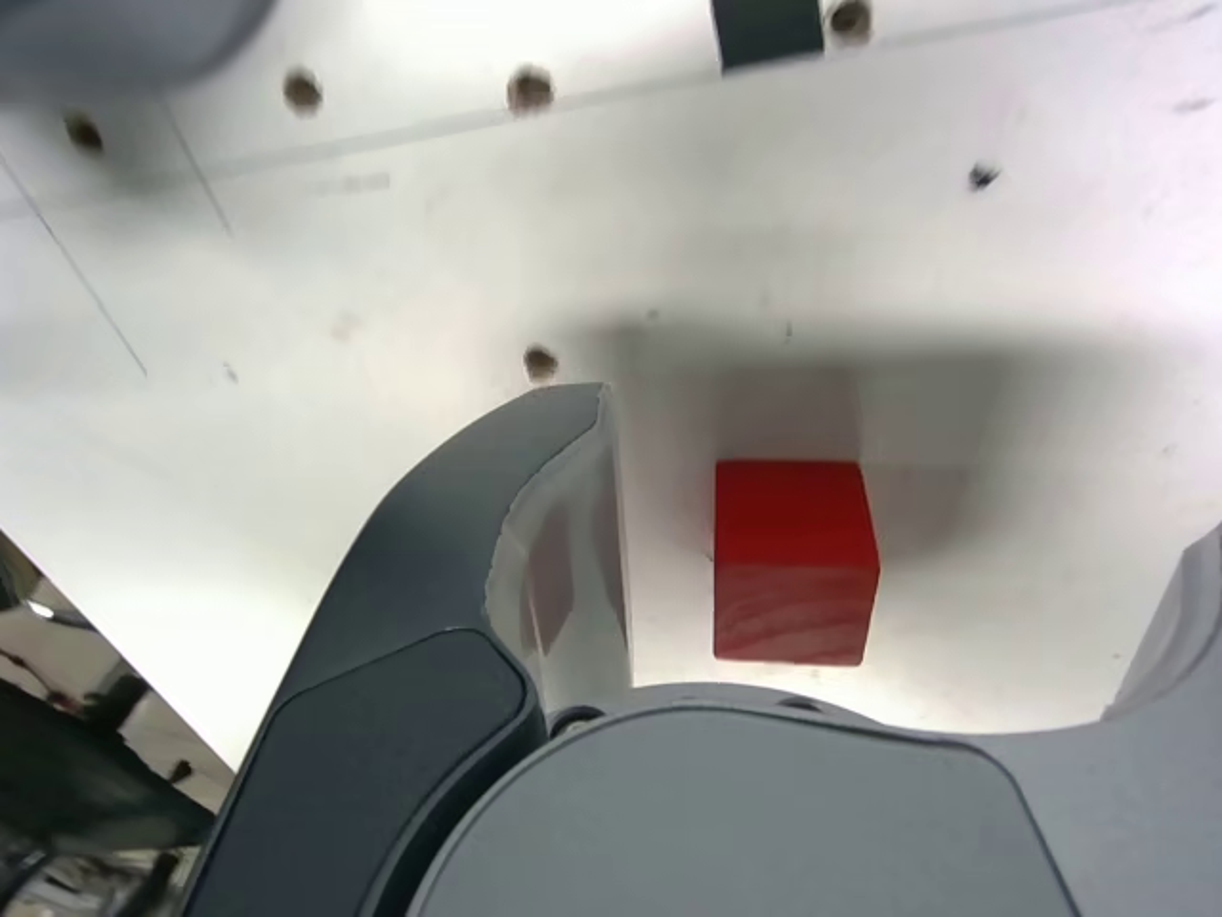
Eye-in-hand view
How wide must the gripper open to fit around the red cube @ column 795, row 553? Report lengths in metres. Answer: I'd estimate 0.038m.
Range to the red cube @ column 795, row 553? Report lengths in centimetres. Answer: Depth: 18.1cm.
